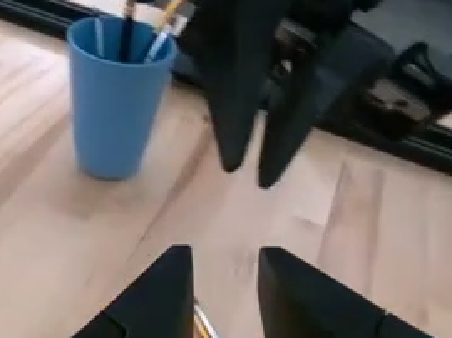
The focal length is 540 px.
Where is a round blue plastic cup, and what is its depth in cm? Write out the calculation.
Pixel: (116, 89)
Endpoints: (72, 98), (159, 98)
Size in pixels = 159 - 72 = 87 px
Physical size ≈ 6.9 cm
Depth = focal length · physical size / size in pixels = 540 · 6.9 / 87 = 42.8 cm
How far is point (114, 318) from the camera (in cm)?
7.4
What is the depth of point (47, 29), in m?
0.68
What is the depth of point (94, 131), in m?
0.44
